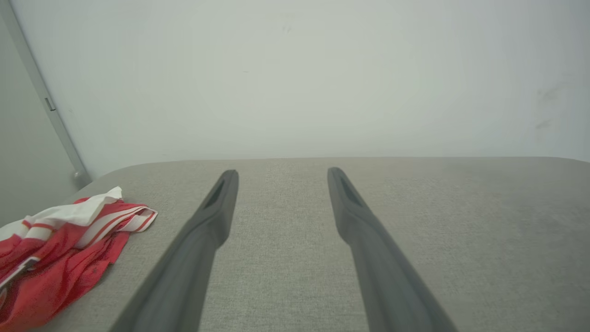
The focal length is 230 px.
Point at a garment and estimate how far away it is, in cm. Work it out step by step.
Location: (62, 245)
Edge pixels: (55, 206), (85, 292)
Size in the image = √((85 − 55)² + (292 − 206)²) = 91 px
Real size ≈ 9.1 cm
Depth = focal length × real size ÷ size in the image = 230 × 9.1 ÷ 91 = 23.0 cm
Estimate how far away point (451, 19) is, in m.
0.520
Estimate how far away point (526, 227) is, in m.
0.273
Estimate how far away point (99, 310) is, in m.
0.199
